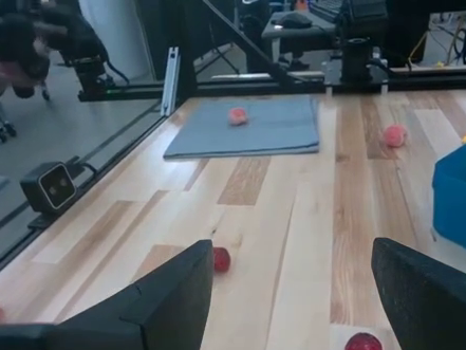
1. If this photo were flipped top to bottom, which half would the small red fruit located at <364, 347> appear in, right or left?
right
2. Which side of the small red fruit located at <364, 347> would I tap, right or left as seen in the image, to move it closer to the dark red fruit located at <221, 254>?
right
3. If the robot must leave behind whichever item appears nearer the bottom of the photo, which of the dark red fruit located at <221, 254> or the small red fruit located at <364, 347> does it take?
the dark red fruit
